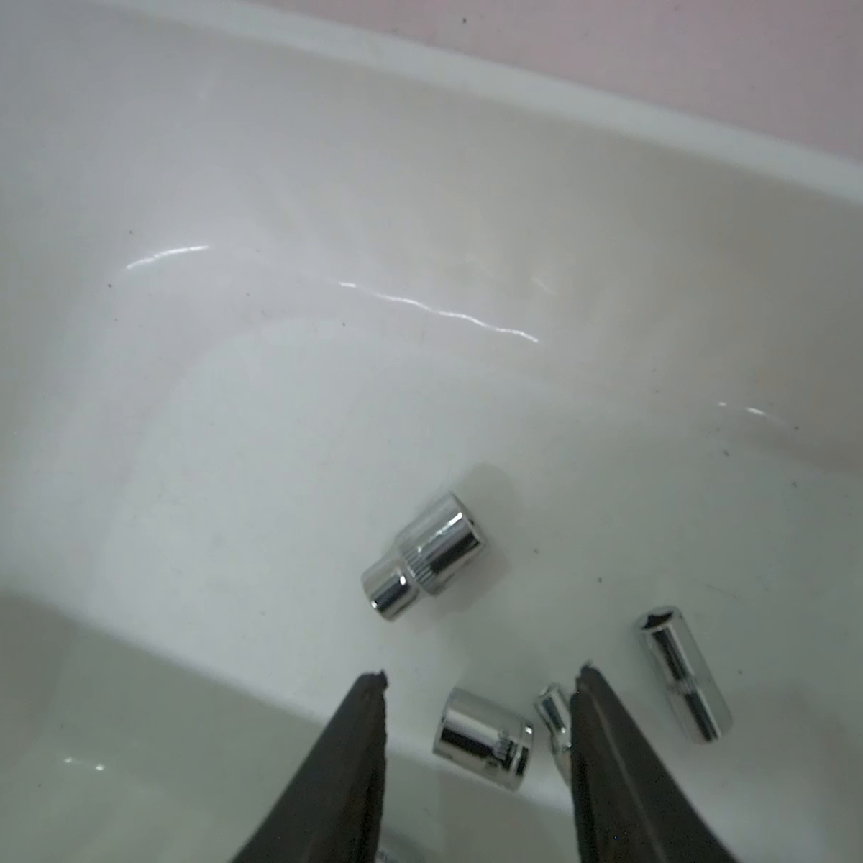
**Horizontally speaking, is the small chrome socket at pixel 692,693 right of the tool tip?**
yes

**Ignoring left-right and up-down, how far ahead of the fingers along the gripper's axis is the small chrome socket at pixel 692,693, in centimeters? Digits only.**
1.6

